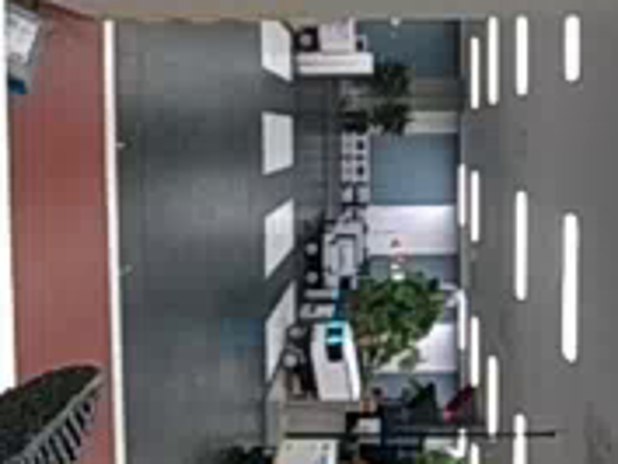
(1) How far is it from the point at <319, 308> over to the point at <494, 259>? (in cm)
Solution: around 257.6 centimeters
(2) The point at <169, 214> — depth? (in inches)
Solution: around 155.0 inches
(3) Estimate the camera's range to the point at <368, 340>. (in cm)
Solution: around 912.5 centimeters
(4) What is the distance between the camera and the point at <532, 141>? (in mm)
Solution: around 8116 millimeters
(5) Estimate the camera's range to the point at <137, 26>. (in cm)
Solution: around 341.6 centimeters
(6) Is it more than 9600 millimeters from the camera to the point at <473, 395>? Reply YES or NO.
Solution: NO
